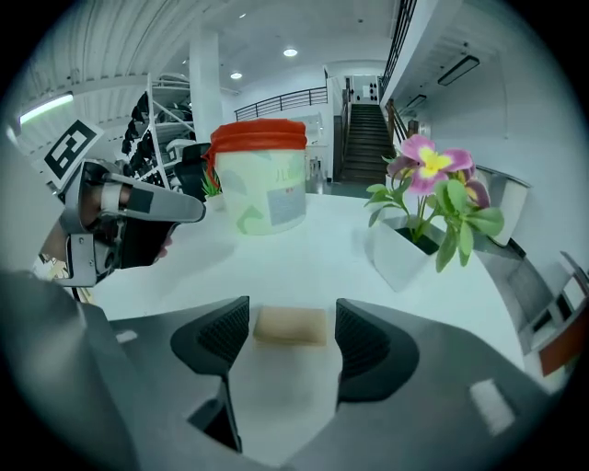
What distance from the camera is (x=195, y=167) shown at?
1.085 meters

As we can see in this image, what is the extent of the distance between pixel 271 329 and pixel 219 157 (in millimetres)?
241

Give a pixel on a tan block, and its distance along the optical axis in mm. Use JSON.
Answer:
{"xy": [290, 327], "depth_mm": 102}

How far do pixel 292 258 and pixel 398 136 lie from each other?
154.09 inches

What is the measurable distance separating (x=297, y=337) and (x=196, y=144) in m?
1.550

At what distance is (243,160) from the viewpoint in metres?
0.185

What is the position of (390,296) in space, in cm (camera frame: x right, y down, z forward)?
(10.5, 7.0, 12.5)

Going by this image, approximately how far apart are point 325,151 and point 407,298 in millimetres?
3000

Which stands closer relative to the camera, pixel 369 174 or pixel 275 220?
pixel 275 220

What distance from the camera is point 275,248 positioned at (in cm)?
21.5

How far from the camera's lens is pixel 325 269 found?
0.170m

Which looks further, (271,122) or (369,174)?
(369,174)

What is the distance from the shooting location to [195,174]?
1.100 meters

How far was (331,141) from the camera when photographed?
2254 millimetres

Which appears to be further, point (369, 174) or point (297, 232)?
point (369, 174)

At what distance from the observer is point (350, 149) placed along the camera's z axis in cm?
283.2

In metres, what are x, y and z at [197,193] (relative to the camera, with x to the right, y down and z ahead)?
(-0.904, -0.360, 1.143)

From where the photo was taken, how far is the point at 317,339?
92 millimetres
